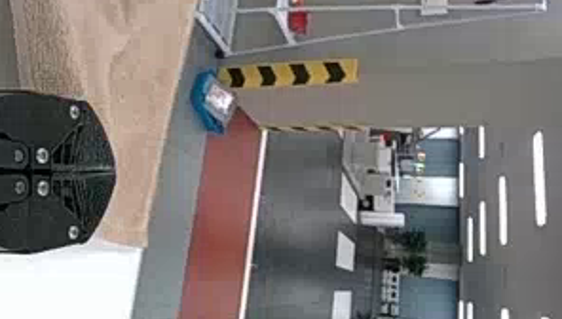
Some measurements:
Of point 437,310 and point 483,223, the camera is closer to point 483,223.
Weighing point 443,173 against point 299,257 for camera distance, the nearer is point 299,257.
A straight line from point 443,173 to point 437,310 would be 14.8 ft long.
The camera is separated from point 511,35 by 6.4 ft.
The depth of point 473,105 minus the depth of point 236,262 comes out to -1.4 ft.
